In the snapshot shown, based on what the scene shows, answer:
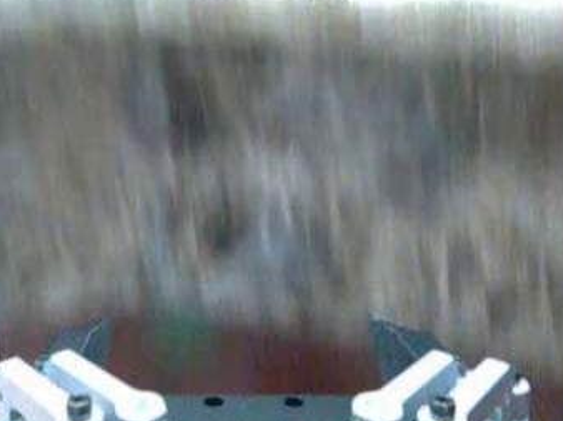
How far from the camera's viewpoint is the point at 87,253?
1.352ft

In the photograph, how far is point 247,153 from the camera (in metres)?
0.391

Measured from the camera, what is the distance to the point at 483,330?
0.413 metres

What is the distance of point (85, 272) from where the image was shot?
16.40 inches

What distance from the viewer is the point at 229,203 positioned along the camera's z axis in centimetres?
40.2

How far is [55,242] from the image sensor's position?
404 millimetres

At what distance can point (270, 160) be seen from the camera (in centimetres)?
39.3
